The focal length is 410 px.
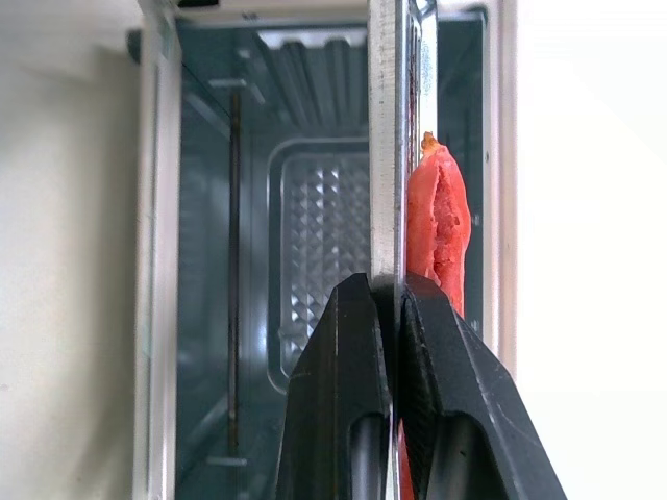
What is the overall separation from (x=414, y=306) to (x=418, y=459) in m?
0.025

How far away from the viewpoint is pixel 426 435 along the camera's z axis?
6.1cm

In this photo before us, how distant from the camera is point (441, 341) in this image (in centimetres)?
6.4

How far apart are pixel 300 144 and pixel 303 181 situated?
4.0cm

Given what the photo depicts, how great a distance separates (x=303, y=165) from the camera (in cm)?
44.9

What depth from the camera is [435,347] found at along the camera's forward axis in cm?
6.3

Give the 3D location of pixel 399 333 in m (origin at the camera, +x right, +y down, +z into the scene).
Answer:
(0.013, 0.015, 0.075)

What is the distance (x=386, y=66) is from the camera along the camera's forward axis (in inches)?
2.97

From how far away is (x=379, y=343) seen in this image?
0.066 meters

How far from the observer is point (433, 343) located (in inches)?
2.51

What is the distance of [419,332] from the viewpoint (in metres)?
0.067

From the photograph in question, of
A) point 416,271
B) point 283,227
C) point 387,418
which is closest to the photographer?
point 387,418

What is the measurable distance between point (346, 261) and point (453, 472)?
0.385 meters

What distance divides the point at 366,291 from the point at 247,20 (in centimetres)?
19.3

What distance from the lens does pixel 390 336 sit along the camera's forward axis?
77 millimetres

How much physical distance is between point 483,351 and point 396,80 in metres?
0.050

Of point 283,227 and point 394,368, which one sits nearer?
point 394,368

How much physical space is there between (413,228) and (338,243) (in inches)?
14.11

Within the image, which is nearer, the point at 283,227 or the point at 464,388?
the point at 464,388

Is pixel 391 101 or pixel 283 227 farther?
pixel 283 227

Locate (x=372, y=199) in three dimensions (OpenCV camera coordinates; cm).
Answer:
(0.9, -1.0, 8.1)

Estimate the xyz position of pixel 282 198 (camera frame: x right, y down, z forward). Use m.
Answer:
(-0.049, -0.056, 0.448)

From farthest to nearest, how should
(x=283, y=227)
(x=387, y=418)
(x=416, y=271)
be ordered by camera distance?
(x=283, y=227), (x=416, y=271), (x=387, y=418)
